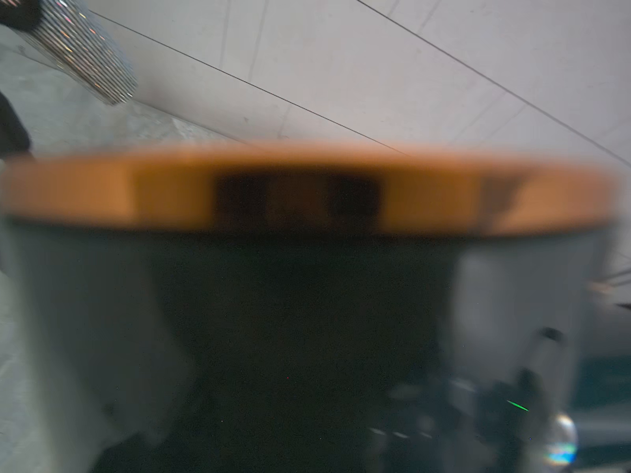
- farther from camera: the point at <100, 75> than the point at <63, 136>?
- no
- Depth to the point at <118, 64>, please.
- 6.8 in
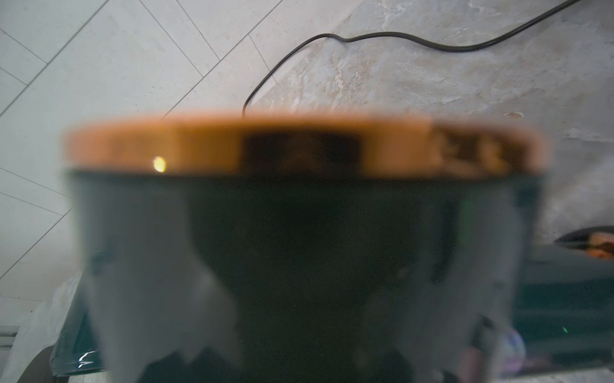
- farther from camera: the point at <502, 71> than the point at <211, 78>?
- no
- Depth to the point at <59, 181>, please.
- 14.1 in
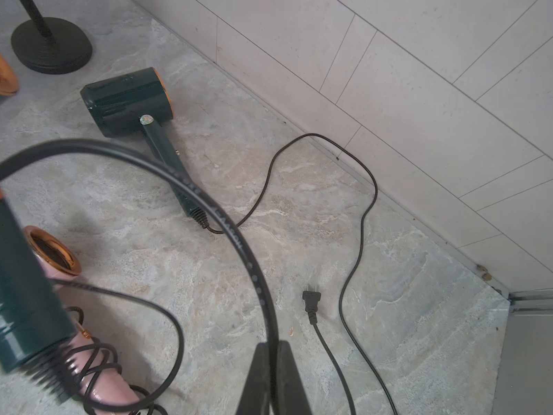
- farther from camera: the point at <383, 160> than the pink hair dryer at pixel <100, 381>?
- yes
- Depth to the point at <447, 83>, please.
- 13.0 in
